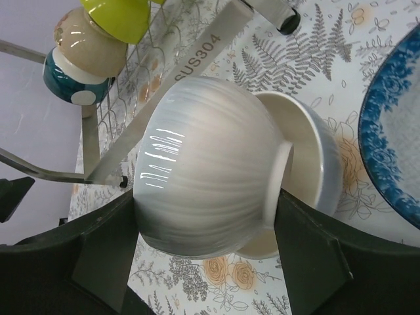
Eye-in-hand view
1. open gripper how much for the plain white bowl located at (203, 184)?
about 6.8 cm
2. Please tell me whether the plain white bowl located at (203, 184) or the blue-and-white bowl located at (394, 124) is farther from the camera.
the blue-and-white bowl
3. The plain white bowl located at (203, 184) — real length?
about 9.9 cm
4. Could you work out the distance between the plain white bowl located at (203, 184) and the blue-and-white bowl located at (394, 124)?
about 10.9 cm
